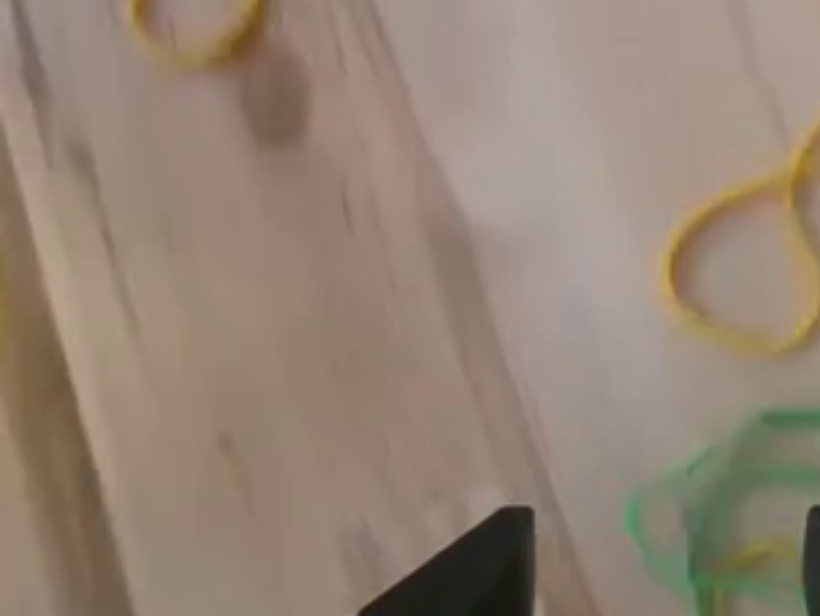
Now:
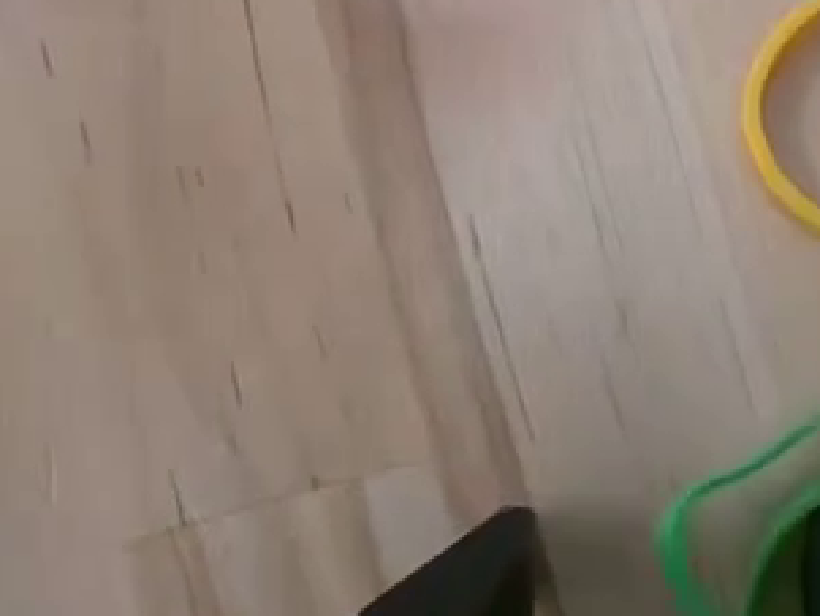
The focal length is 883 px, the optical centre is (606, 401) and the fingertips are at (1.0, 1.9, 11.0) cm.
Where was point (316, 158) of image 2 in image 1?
[424, 318]
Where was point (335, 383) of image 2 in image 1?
[442, 440]
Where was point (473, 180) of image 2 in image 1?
[513, 324]
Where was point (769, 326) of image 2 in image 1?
[683, 395]
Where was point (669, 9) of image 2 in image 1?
[615, 222]
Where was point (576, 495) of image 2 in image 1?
[579, 495]
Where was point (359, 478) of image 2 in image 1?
[459, 491]
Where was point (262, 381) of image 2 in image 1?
[400, 441]
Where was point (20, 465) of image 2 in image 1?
[270, 499]
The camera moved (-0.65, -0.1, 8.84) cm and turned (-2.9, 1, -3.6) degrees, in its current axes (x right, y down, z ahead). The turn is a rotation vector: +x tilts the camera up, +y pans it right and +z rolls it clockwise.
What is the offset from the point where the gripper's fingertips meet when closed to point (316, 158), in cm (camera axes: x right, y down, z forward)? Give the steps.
Same point in image 1: (424, 318)
Lens distortion: small
With the camera's turn undone = (424, 318) rotated by (2.9, -1, 3.6) degrees = (414, 260)
Disparity in y = 260 - 158 = 102 px
Pixels from centre = 260 - 401 = -141 px
Depth = (focal length * move down - pixels from centre * move ahead) / disparity = (883 * (-0.1) - (-141) * 8.84) / 102 = (-88.3 - (-1246.44)) / 102 = 1158.14 / 102 = 11.4 cm
Right of the camera = (x - centre x) * depth / focal length = (316 - 606) * 11.4 / 883 = -3.7 cm
Down from the camera = (y - centre y) * depth / focal length = (158 - 401) * 11.4 / 883 = -3.1 cm
Offset = (right, down, depth) - fingertips = (-3.7, -3.1, 11.4) - (1.0, 1.9, 11.0) = (-4.7, -5.0, 0.4) cm
If I closed now, would that point be between the fingertips? no
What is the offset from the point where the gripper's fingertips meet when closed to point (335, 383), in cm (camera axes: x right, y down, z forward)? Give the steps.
Same point in image 1: (442, 440)
Lens distortion: small
With the camera's turn undone = (442, 440) rotated by (2.9, -1, 3.6) degrees = (425, 384)
Disparity in x = 425 - 335 = 90 px
Pixels from centre = 425 - 606 = -181 px
Depth = (focal length * move right - pixels from centre * move ahead) / disparity = (883 * (-0.65) - (-181) * 8.84) / 90 = (-573.95 - (-1600.04)) / 90 = 1026.09 / 90 = 11.4 cm
Right of the camera = (x - centre x) * depth / focal length = (335 - 606) * 11.4 / 883 = -3.5 cm
Down from the camera = (y - centre y) * depth / focal length = (383 - 401) * 11.4 / 883 = -0.2 cm
Offset = (right, down, depth) - fingertips = (-3.5, -0.2, 11.4) - (1.0, 1.9, 11.0) = (-4.5, -2.1, 0.4) cm
If I closed now, would that point be between the fingertips? no
